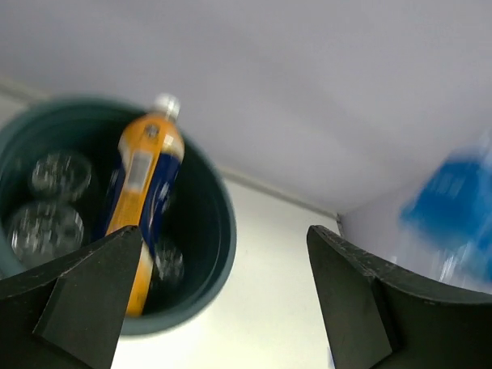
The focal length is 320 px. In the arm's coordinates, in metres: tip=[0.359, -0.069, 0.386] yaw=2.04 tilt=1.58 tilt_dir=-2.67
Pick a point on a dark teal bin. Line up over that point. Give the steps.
Dark teal bin: at (86, 125)
Where the gripper would land: (39, 368)
Gap right in the image ~ -0.068 m (as if seen from straight overhead; perspective puts the point's pixel right of the landing spot)
Gap up in the image ~ 0.177 m
Image right, in the arm's axes = (cos(yaw), sin(yaw)) = (cos(2.04), sin(2.04)) = (-0.452, 0.892)
Image up, in the arm's axes = (-sin(yaw), cos(yaw)) = (-0.892, -0.452)
Move = gap right * image right + gap up * image up = -0.068 * (-0.452, 0.892) + 0.177 * (-0.892, -0.452) = (-0.127, -0.141) m
New position = tip + move = (0.359, -0.069) + (-0.127, -0.141) = (0.232, -0.210) m
Length of the move = sqrt((-0.127)**2 + (-0.141)**2) = 0.190 m
Lined up to begin with (within 0.02 m)? 0.190 >= 0.02, so no
